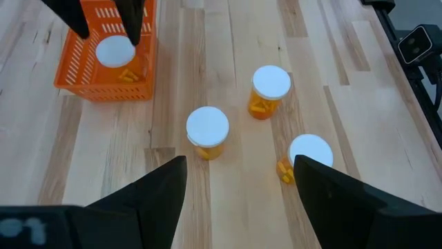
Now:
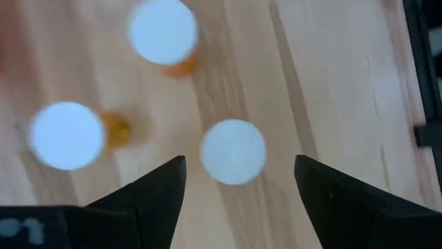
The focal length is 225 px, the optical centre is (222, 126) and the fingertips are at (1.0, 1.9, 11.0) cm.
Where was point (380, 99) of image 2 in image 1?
[413, 161]
